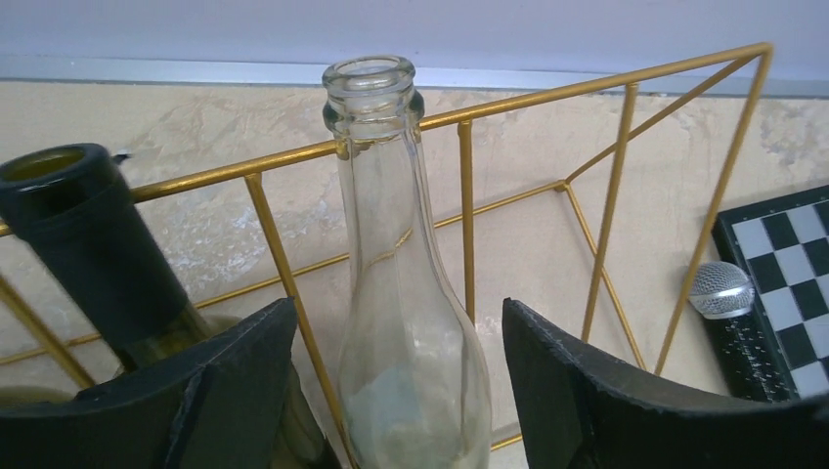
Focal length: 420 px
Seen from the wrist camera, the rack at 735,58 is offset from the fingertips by 16.3cm right.
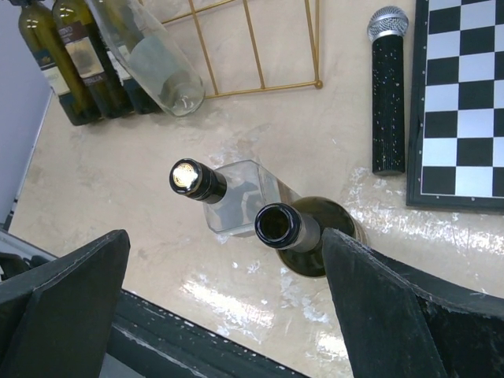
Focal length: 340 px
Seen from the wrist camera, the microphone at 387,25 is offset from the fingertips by 21.6cm right.
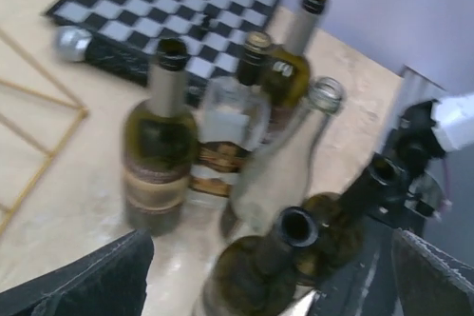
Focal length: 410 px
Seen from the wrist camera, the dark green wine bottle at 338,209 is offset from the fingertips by 4.9cm right.
